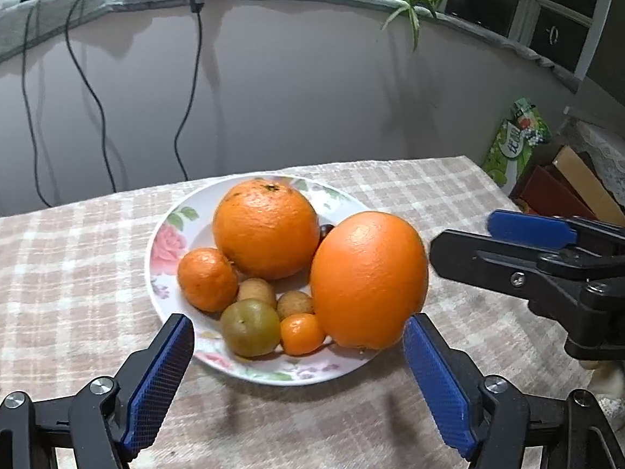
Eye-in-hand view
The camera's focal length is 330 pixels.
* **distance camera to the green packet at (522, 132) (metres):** 0.646
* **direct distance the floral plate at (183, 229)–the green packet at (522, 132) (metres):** 0.784
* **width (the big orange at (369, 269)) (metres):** 0.063
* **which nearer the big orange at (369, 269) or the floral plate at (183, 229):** big orange
